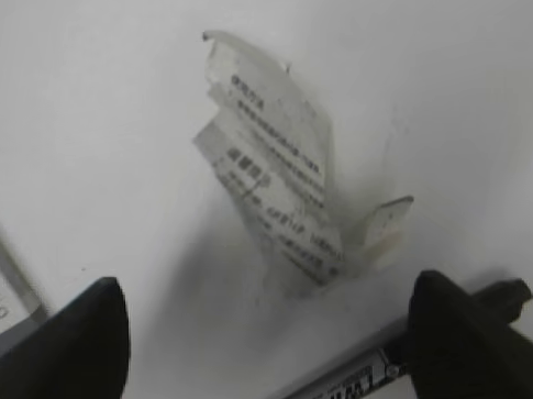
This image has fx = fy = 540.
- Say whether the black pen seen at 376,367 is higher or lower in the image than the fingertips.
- Lower.
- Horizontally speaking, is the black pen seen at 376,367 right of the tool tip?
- Yes.
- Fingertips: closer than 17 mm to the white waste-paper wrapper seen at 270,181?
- No.
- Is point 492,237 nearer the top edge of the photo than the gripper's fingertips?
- Yes.
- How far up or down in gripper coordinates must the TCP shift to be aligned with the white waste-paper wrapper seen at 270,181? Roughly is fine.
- Up by 3 cm.
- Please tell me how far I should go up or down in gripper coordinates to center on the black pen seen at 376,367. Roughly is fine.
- Down by 4 cm.
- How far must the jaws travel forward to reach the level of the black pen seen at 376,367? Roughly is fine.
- 3 cm.
